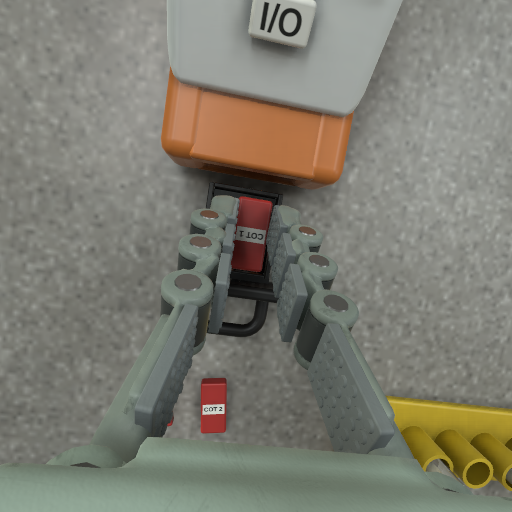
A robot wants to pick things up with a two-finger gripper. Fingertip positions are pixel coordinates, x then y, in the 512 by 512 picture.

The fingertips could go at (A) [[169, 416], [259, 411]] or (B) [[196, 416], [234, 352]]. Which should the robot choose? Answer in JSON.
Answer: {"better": "A", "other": "slips"}

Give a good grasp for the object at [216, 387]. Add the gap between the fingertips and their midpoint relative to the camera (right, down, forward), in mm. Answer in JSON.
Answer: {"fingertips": [[186, 403], [242, 402]], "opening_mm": 40, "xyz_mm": [-30, 106, 231]}

